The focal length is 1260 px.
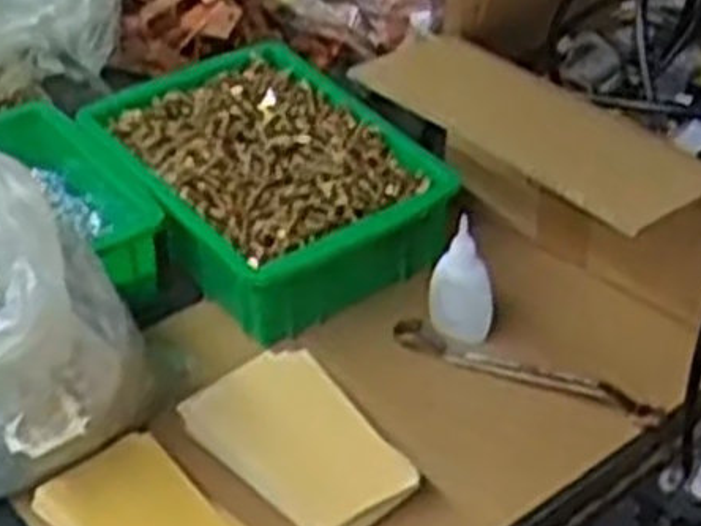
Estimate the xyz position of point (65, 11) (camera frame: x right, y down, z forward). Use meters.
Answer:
(-0.227, -0.201, 1.035)

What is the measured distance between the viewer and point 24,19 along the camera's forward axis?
3.330 ft

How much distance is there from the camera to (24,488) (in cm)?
74.5

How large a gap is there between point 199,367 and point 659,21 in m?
0.484

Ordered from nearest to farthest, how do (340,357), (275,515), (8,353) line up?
1. (8,353)
2. (275,515)
3. (340,357)

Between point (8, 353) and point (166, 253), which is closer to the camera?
point (8, 353)

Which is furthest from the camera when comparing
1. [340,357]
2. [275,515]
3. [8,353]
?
[340,357]

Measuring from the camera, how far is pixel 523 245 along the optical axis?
96.1 cm

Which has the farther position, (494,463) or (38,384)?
(494,463)

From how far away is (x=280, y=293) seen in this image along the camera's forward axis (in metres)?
0.826

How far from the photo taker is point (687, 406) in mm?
799

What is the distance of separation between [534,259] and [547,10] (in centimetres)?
20.4

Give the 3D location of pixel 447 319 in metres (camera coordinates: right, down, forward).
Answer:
(0.066, 0.039, 0.857)

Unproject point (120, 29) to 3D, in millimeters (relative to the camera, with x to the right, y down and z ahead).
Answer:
(-194, -198, 1090)

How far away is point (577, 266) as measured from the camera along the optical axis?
0.918 m

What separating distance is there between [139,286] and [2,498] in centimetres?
20.6

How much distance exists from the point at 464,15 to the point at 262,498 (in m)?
0.397

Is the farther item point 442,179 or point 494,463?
point 442,179

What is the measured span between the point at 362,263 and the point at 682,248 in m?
0.221

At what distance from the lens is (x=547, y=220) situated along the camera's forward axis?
92.2 centimetres

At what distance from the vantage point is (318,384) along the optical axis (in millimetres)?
799

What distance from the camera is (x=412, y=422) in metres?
0.787

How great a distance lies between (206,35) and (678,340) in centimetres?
47.1
